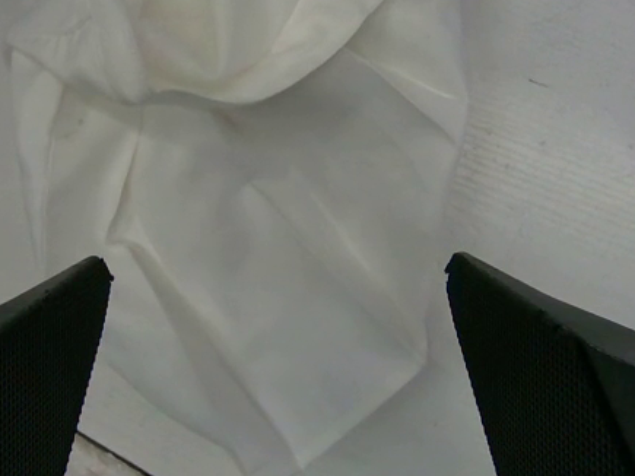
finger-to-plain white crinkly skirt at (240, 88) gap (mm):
98
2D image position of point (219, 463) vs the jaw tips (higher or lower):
lower
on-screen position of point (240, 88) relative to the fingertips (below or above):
above
